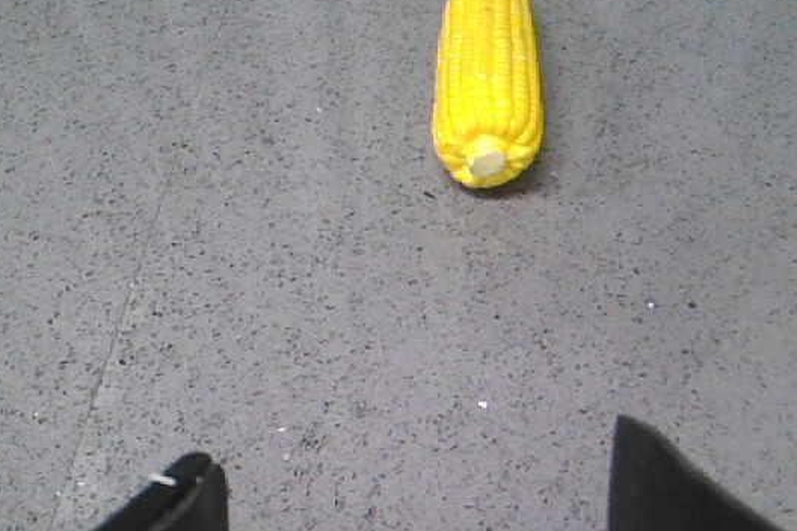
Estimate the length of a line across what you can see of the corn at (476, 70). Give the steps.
Physical size ≈ 4.8 cm
Edges: (436, 70), (538, 70)
Size in the image = 538 - 436 = 102 px
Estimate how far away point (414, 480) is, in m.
0.268
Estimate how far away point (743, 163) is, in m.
0.365
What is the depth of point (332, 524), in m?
0.259
